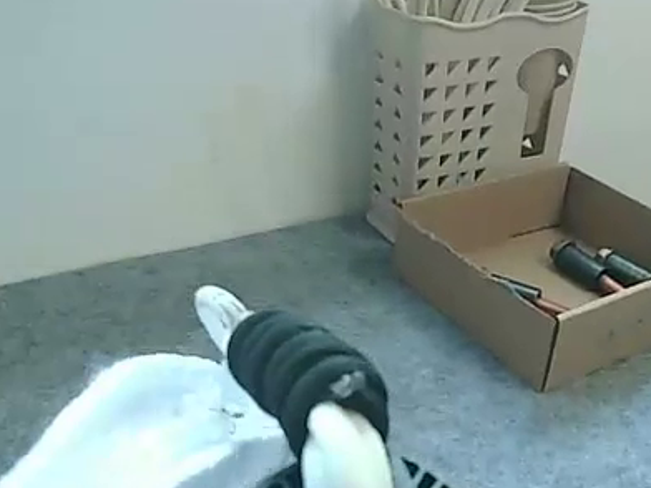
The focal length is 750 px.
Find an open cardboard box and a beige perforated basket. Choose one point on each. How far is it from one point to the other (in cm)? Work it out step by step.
Open cardboard box: pixel (645, 312), depth ≈ 49.9 cm
Beige perforated basket: pixel (470, 107), depth ≈ 57.0 cm
Difference in the image plane ≈ 19.3 cm
Depth difference = 57.0 − 49.9 = 7.1 cm
Distance = √(difference in the image plane² + depth difference²) = √(19.3² + 7.1²) = 20.6 cm
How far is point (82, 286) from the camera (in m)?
0.515
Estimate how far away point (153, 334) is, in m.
0.478
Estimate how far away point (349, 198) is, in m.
0.622
